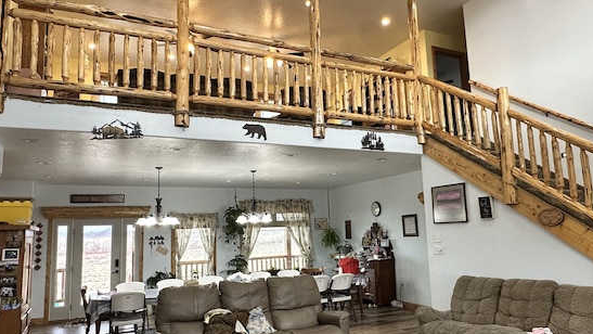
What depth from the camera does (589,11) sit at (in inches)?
219

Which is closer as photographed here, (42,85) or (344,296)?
(42,85)

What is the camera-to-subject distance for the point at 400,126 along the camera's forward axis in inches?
260

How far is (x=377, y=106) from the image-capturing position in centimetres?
645

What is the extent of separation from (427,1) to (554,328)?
5335 millimetres

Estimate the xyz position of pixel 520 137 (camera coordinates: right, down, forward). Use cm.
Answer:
(264, -35, 516)

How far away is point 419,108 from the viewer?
258 inches

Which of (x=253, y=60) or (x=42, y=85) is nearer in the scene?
(x=42, y=85)

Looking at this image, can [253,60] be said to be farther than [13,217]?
Yes

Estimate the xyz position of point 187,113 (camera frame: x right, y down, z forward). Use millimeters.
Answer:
(-1221, -598, 4931)

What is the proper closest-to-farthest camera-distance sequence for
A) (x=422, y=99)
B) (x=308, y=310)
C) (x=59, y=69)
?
(x=308, y=310), (x=422, y=99), (x=59, y=69)

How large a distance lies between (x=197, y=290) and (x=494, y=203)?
376cm

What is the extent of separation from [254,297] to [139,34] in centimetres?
326

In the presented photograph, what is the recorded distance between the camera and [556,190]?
4748 mm

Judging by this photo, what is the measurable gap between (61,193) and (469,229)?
26.0 feet

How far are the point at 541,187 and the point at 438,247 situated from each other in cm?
182

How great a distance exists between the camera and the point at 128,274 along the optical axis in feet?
31.4

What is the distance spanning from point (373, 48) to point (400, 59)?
0.65 meters

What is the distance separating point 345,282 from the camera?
766 centimetres

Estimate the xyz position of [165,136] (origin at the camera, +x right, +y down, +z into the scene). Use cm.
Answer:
(-145, -34, 490)

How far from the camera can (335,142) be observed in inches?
232

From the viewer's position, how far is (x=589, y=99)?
5.53m

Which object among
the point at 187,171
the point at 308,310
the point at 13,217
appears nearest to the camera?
the point at 13,217
